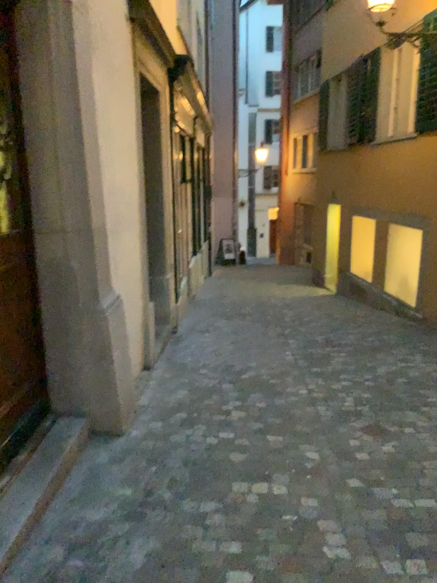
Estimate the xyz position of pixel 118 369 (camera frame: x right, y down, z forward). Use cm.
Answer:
(-62, 52, 301)

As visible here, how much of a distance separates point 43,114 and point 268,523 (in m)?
2.30

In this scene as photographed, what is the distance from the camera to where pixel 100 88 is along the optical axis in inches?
129

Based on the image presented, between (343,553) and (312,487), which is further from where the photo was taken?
(312,487)

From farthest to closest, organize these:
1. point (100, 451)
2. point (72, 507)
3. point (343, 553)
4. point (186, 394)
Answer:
1. point (186, 394)
2. point (100, 451)
3. point (72, 507)
4. point (343, 553)

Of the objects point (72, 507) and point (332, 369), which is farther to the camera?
point (332, 369)

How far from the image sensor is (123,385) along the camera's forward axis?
3049mm

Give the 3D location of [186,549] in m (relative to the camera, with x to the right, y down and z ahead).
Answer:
(-0.13, 1.08, 1.98)

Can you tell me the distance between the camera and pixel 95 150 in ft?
9.18

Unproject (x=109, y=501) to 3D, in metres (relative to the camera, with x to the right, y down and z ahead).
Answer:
(-0.51, 1.02, 2.29)

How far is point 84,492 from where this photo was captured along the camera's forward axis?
7.73 feet

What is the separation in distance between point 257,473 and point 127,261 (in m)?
1.85

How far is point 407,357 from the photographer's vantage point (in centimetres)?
498

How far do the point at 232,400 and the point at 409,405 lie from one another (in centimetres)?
134

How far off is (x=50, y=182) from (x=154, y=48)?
240 cm

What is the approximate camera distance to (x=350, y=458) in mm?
2838

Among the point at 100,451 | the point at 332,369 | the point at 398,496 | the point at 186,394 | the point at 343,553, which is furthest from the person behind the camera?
the point at 332,369

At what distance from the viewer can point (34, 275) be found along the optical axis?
8.73 feet

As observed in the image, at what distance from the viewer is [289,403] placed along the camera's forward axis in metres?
3.69

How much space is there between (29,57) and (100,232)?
98cm

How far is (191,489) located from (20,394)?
1.01 m

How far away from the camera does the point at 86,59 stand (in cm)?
267

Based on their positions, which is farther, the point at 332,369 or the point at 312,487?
the point at 332,369
